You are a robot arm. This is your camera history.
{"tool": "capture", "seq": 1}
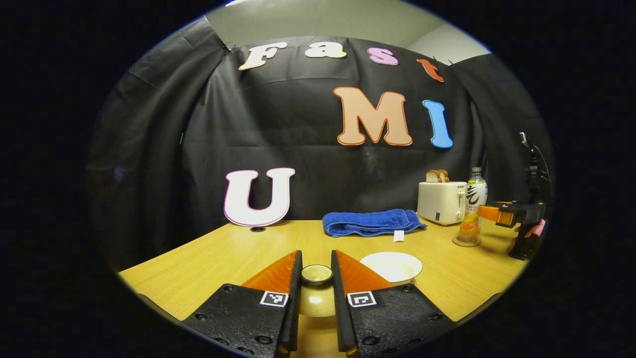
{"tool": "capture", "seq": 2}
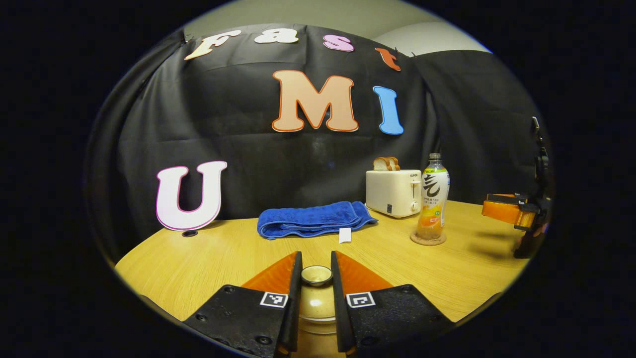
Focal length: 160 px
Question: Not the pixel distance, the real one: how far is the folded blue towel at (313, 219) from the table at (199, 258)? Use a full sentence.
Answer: The estimated distance from the table at (199, 258) to the folded blue towel at (313, 219) is 328 mm.

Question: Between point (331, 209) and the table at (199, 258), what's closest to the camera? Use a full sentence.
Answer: The nearer to the camera, of point (331, 209) and the table at (199, 258), is the table at (199, 258).

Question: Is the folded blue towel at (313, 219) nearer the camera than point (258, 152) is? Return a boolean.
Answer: True

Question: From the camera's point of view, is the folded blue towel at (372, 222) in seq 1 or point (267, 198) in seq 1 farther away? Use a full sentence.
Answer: Of the pair point (267, 198) in seq 1 and the folded blue towel at (372, 222) in seq 1, the one farther out is point (267, 198) in seq 1.

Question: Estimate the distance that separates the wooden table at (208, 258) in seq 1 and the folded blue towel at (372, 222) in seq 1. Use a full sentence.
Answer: The real-world distance between the wooden table at (208, 258) in seq 1 and the folded blue towel at (372, 222) in seq 1 is approximately 477 mm.

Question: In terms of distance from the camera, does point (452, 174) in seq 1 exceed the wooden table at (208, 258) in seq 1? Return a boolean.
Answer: True

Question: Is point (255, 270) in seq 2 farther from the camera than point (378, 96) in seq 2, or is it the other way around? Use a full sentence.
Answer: Comparing point (378, 96) in seq 2 and point (255, 270) in seq 2, the more distant object is point (378, 96) in seq 2.

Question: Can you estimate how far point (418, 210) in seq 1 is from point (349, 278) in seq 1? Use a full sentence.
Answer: Between point (349, 278) in seq 1 and point (418, 210) in seq 1, the distance is 726 mm.

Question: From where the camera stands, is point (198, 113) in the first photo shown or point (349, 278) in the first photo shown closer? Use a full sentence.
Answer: Of point (198, 113) in the first photo shown and point (349, 278) in the first photo shown, the one in front from the camera's view is point (349, 278) in the first photo shown.

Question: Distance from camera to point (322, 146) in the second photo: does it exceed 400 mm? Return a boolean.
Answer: True

